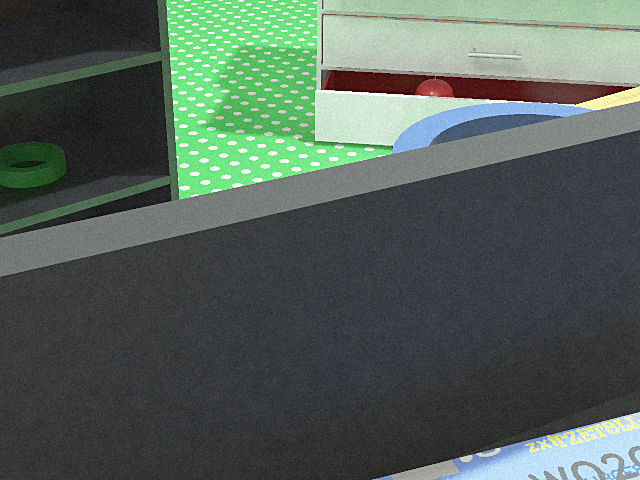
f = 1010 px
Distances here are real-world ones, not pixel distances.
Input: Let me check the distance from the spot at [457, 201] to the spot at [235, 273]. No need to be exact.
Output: I'd say 2 inches.
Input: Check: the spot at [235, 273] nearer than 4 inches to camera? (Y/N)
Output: N
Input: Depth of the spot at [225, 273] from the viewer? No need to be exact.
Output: 7 inches or so.
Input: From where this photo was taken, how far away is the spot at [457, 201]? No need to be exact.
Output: Estimated at 7 inches.
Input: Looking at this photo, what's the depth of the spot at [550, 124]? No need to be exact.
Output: Estimated at 8 inches.
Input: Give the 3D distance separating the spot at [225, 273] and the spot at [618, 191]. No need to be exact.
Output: Straight line: 3 inches.
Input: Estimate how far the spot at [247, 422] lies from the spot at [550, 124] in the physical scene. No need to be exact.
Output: Just about 3 inches.
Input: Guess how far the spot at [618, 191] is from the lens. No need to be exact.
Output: Estimated at 8 inches.
